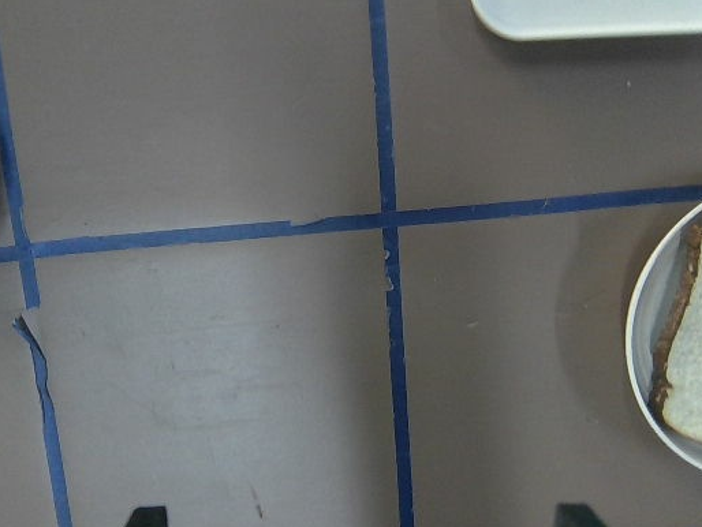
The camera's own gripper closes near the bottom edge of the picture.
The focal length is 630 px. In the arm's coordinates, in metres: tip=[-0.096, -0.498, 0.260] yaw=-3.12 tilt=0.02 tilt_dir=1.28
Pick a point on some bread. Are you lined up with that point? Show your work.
Bread: at (695, 366)
Going straight down, the gripper lands at: (330, 329)
Gap right in the picture: about 0.229 m
Gap up in the picture: about -0.024 m
Picture right, in the arm's axes = (cos(yaw), sin(yaw)) = (cos(-3.12), sin(-3.12)) = (-1.000, -0.022)
Picture up, in the arm's axes = (-sin(yaw), cos(yaw)) = (0.022, -1.000)
Move = gap right * picture right + gap up * picture up = 0.229 * (-1.000, -0.022) + (-0.024) * (0.022, -1.000) = (-0.230, 0.019) m
Goal = tip + move = (-0.096, -0.498) + (-0.230, 0.019) = (-0.326, -0.479) m
Distance to move = sqrt((-0.230)^2 + 0.019^2) = 0.231 m
Lined up (within 0.02 m)? 0.231 >= 0.02, so no
